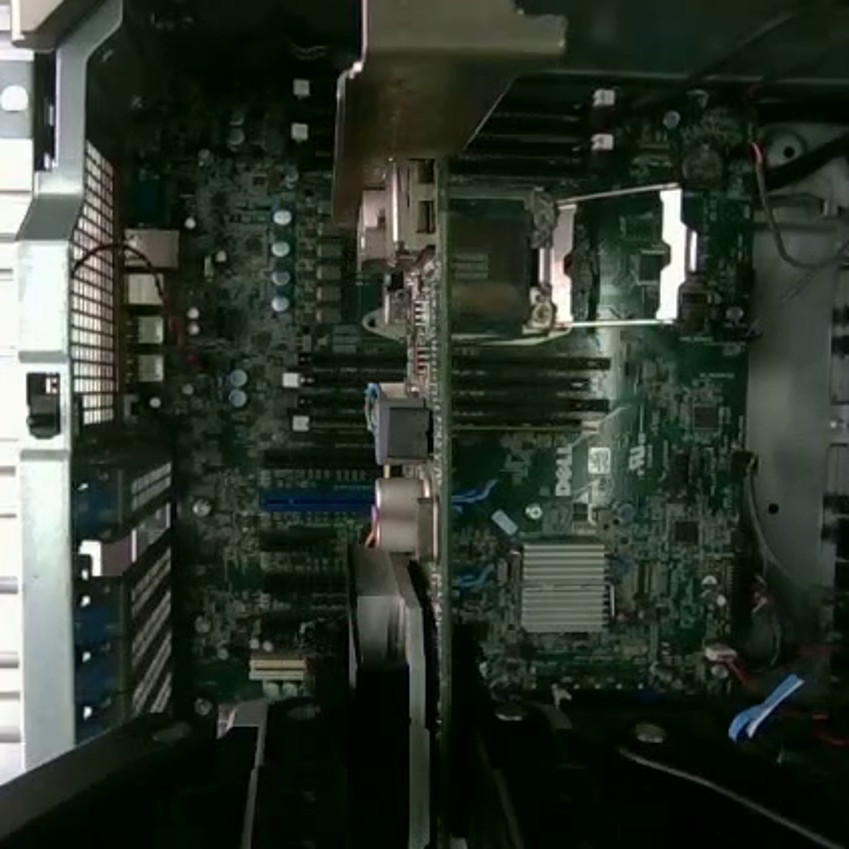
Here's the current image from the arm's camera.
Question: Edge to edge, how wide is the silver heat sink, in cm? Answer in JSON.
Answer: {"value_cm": 4.3}

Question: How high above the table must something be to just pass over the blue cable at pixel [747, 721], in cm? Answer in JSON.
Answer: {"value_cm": 10.9}

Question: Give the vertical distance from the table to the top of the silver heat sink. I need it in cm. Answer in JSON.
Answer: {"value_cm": 1.9}

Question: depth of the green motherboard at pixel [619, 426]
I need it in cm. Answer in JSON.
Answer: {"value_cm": 39.5}

